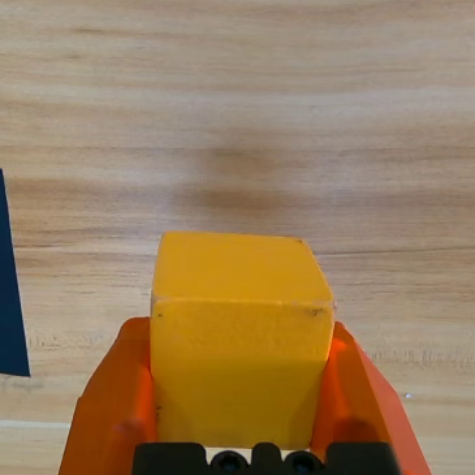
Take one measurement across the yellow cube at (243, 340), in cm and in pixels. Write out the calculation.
Actual size ≈ 4.0 cm
Edge pixels: (151, 336), (328, 344)
Size in the image = √((328 - 151)² + (344 - 336)²) = 177 px
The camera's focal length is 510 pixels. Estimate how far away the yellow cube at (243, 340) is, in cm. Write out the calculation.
Depth = focal length · actual size / size in the image = 510 · 4.0 / 177 = 11.5 cm
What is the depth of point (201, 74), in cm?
19.7
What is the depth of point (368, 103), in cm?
19.8
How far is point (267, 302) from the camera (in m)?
0.11
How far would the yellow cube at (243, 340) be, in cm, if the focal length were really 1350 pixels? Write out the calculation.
Depth = focal length · actual size / size in the image = 1350 · 4.0 / 177 = 30.5 cm
